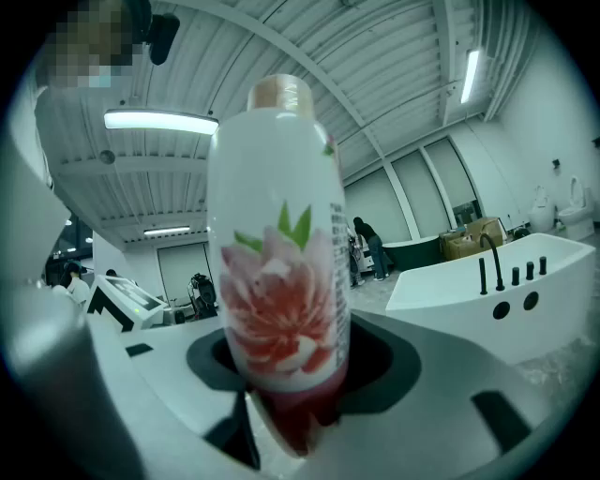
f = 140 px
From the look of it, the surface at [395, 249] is 2.79 m from the camera.
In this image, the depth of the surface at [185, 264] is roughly 4.27 m.
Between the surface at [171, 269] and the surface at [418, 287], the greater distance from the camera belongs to the surface at [171, 269].
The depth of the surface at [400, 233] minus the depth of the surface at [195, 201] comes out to 0.45 m.
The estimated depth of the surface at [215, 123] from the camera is 1.15 m.
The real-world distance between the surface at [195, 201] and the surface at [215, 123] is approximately 2.42 m.
